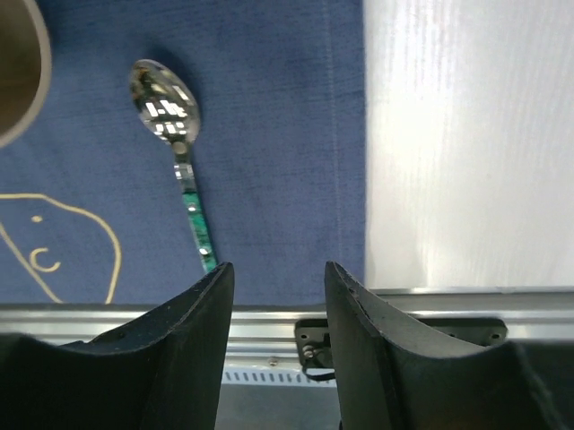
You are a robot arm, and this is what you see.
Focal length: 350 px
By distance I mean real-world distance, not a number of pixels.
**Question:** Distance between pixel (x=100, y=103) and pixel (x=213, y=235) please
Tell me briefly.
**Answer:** Just about 12.9 cm.

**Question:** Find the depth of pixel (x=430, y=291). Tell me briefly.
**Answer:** About 31.6 cm.

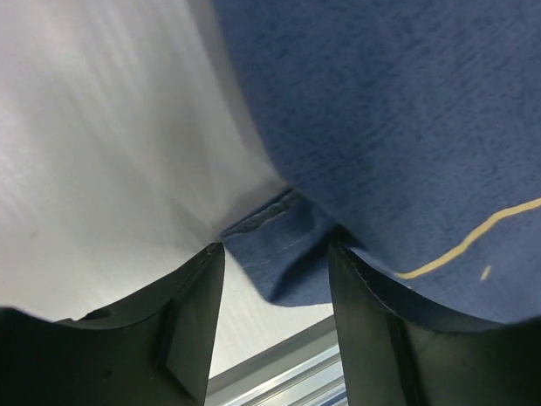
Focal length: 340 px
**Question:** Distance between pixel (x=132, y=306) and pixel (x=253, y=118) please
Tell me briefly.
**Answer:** Just about 7.0 cm.

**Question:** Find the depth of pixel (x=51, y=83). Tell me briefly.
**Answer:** About 9.5 cm.

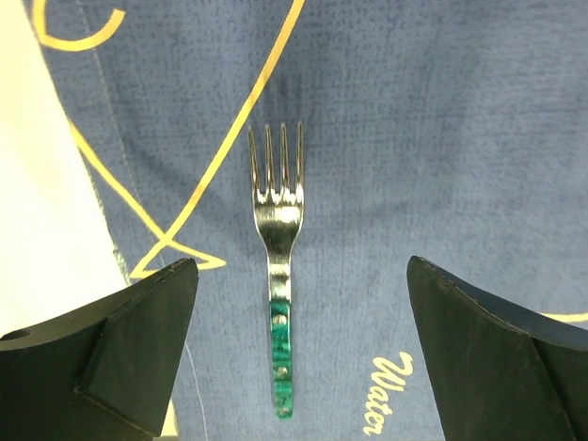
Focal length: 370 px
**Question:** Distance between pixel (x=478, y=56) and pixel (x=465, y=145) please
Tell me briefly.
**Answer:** Just about 3.6 cm.

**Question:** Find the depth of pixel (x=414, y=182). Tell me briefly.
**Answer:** About 17.0 cm.

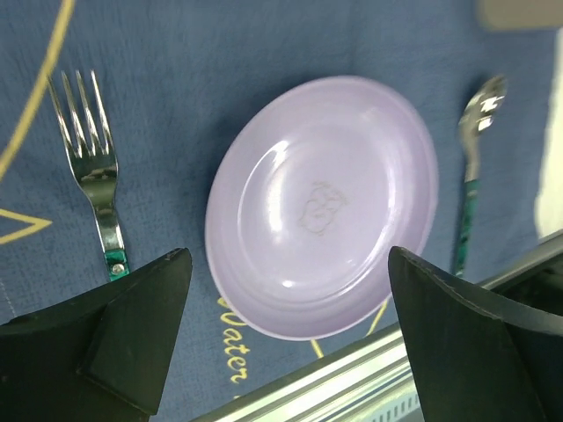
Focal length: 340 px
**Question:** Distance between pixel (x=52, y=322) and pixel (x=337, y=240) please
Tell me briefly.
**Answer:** Just about 23.5 cm.

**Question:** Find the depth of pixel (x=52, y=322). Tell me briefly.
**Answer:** About 7.1 cm.

